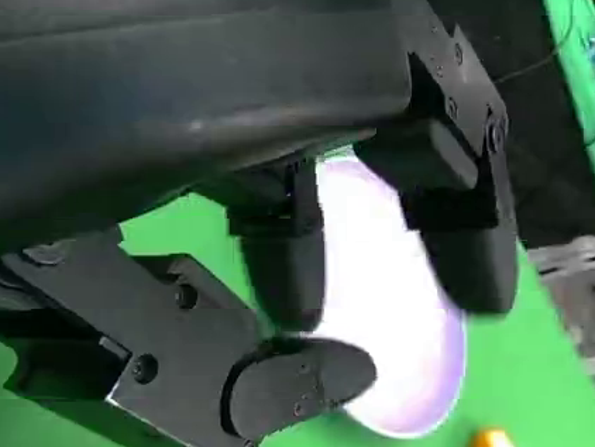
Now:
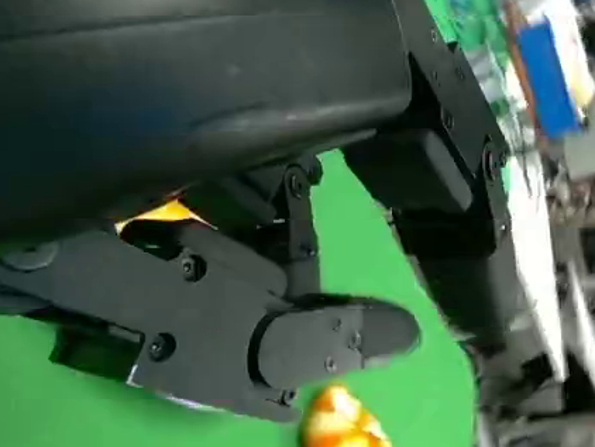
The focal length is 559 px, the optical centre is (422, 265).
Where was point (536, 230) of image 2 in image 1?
out of view
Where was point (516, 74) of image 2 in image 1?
out of view
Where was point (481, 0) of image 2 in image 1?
out of view
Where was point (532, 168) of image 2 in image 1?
out of view
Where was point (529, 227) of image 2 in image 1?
out of view
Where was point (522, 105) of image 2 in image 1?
out of view
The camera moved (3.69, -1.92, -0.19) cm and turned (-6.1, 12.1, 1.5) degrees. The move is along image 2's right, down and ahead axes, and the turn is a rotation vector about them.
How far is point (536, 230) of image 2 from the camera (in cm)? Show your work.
Match in image 1: out of view, so can't triangulate
Depth by eye ≈ 160.8 cm
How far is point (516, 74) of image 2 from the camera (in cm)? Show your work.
Match in image 1: out of view, so can't triangulate
Depth by eye ≈ 113.6 cm
